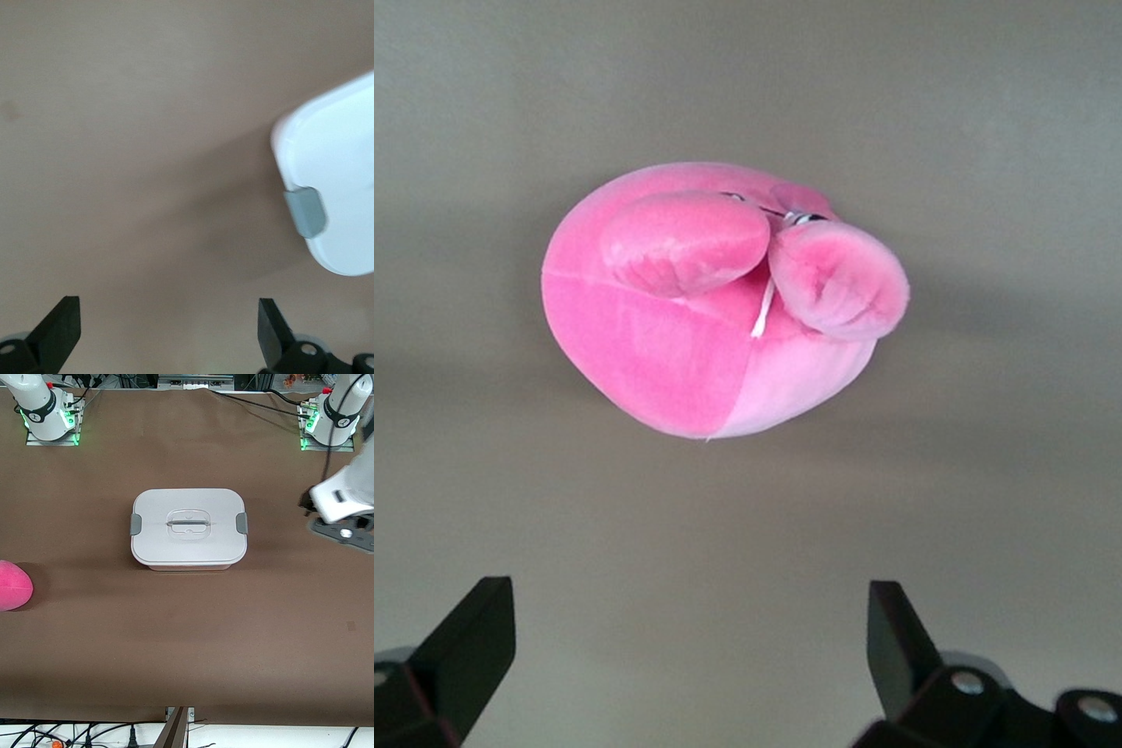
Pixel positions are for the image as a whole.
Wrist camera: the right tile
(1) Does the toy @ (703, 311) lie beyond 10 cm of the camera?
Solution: yes
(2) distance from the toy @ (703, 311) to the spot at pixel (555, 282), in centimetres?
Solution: 9.7 cm
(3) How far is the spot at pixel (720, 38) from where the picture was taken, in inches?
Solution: 13.9 in
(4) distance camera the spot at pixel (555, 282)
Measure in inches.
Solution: 11.9 in
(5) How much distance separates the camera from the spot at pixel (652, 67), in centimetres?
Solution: 35.6 cm
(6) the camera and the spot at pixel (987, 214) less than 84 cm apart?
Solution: yes
